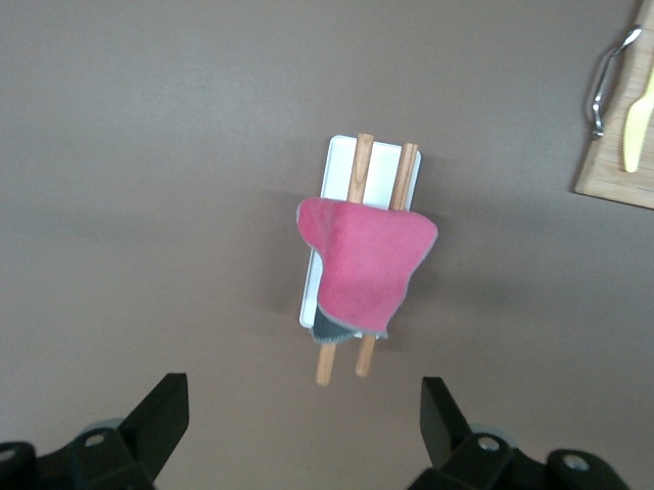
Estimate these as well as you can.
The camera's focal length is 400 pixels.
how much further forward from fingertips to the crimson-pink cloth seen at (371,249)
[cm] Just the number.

20

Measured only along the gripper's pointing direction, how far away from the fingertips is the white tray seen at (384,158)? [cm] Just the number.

31

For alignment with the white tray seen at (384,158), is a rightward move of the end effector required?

yes

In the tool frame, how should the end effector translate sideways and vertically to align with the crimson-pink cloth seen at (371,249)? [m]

0.05 right and 0.04 up

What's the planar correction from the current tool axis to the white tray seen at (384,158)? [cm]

7 right and 14 up

